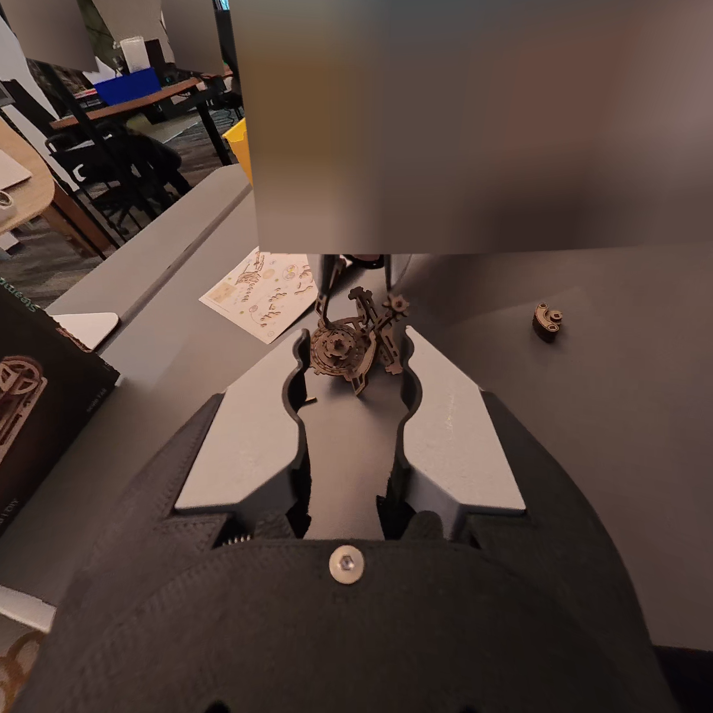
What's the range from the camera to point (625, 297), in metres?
0.233 m
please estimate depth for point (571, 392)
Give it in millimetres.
191 mm
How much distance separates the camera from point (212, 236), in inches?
18.5 in
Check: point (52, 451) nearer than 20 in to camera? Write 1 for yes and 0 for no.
1
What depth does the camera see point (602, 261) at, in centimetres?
26.4 cm
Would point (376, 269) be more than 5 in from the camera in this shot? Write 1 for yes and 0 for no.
1
